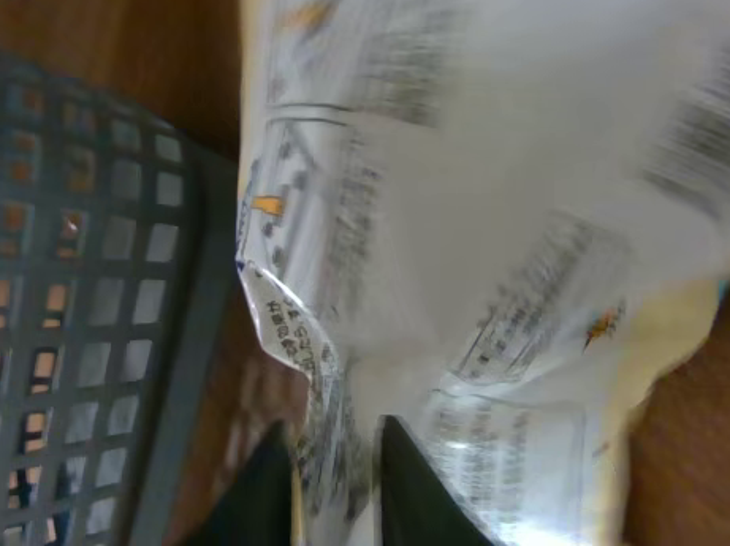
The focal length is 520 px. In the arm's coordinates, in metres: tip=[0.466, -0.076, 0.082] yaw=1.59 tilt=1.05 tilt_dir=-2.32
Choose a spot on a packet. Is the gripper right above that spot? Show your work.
Packet: at (537, 151)
Where the gripper would land: (485, 426)
Offset right in the image ~ 0.016 m
Offset up in the image ~ 0.066 m
Image right, in the arm's axes = (cos(yaw), sin(yaw)) = (cos(1.59), sin(1.59)) = (-0.019, 1.000)
Image up, in the arm's axes = (-sin(yaw), cos(yaw)) = (-1.000, -0.019)
Move = offset right * image right + offset up * image up = 0.016 * (-0.019, 1.000) + 0.066 * (-1.000, -0.019) = (-0.066, 0.015) m
Target = tip + move = (0.466, -0.076) + (-0.066, 0.015) = (0.400, -0.061) m
Length of the move = sqrt((-0.066)**2 + 0.015**2) = 0.068 m
Lined up (within 0.02 m)? 0.068 >= 0.02, so no
